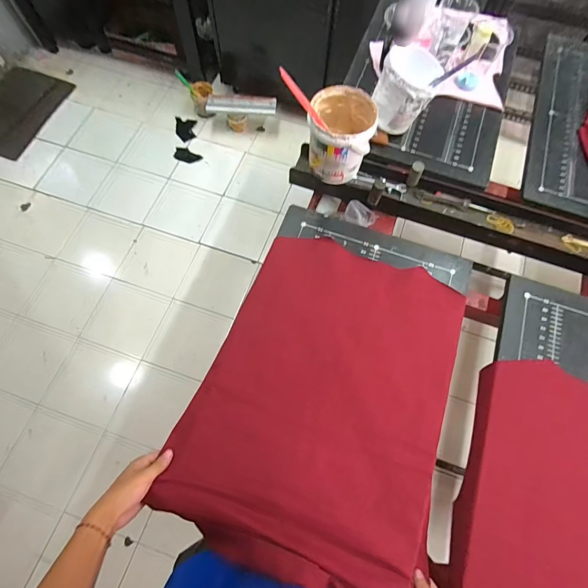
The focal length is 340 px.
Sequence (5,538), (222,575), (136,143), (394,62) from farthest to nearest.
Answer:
(136,143), (5,538), (394,62), (222,575)

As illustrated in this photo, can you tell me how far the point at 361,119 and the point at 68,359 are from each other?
1.632 meters

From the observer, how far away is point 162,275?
1741 mm

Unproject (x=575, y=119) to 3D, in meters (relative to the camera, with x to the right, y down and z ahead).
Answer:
(0.720, -0.440, 0.917)

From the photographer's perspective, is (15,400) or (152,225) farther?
(152,225)

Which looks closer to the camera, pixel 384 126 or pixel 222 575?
pixel 222 575

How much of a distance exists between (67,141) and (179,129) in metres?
0.683

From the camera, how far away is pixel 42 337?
167.9 centimetres

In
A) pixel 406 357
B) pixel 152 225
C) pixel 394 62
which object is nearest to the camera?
pixel 406 357

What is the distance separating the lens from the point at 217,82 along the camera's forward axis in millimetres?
2232

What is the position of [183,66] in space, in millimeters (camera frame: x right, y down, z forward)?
(-673, -1373, 2207)

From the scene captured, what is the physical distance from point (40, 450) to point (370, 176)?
1.708m

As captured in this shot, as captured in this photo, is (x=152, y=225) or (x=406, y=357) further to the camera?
(x=152, y=225)

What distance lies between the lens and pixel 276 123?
2.189 metres

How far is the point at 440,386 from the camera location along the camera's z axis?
1.983ft

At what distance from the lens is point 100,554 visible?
447 millimetres

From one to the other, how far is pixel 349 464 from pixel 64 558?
0.413 metres

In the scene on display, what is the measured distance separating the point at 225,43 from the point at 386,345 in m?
2.076

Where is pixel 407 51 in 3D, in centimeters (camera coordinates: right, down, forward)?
(23.8, -50.4, 76.4)

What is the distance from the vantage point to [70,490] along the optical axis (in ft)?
4.154

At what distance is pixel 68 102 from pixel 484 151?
2.494 m

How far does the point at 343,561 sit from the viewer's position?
1.593 feet

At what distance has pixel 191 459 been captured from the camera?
544 mm
